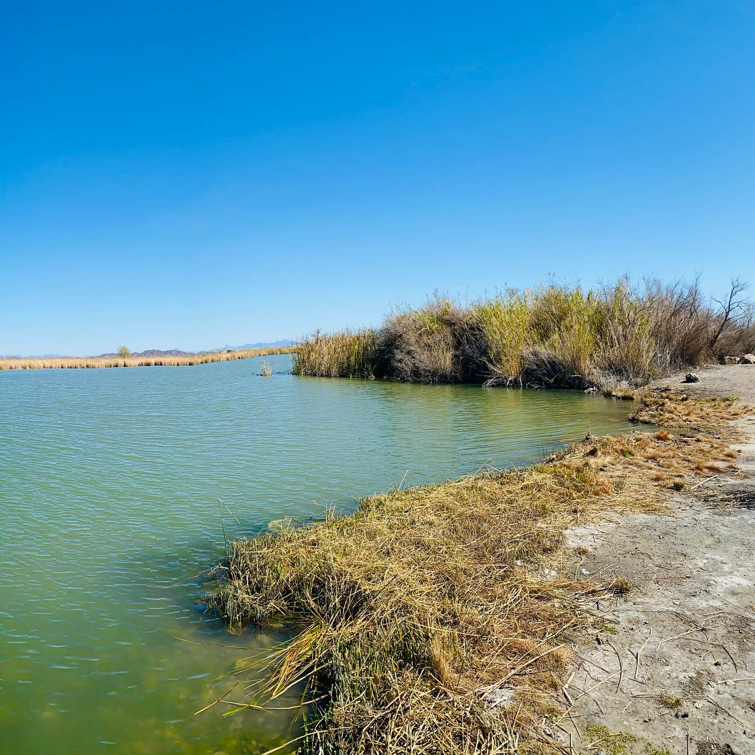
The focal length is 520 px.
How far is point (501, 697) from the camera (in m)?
2.650
